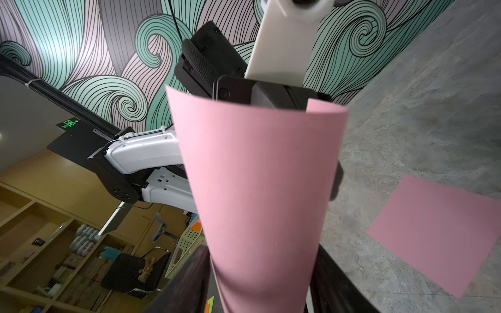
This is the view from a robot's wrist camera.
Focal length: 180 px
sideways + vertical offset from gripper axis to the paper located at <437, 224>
0.245 meters right, 0.098 meters down.
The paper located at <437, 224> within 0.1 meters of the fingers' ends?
No.
